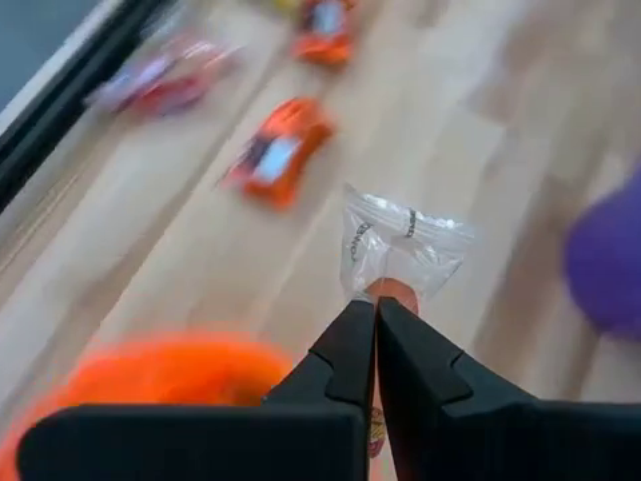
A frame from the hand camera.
distance from camera to the point at (410,385)?
Answer: Approx. 2.8 in.
What distance separates the point at (309,191) from the camera?
Answer: Approx. 12.3 in.
What's the straight distance from the point at (309,191) over to the point at (410,385)?
Answer: Approx. 9.8 in.
Estimate the extra distance from the camera to the point at (99,246) compared with the point at (474,386).
Answer: Approx. 8.9 in.
What's the z-distance of the point at (74,223) from the camera?
Answer: Approx. 11.4 in.
From this vantage point, how far off is the point at (287,354)?
Answer: Approx. 11.1 in.
Compute the norm of the vector from the point at (287,354) to the point at (474,386).
Answer: Approx. 9.1 in.
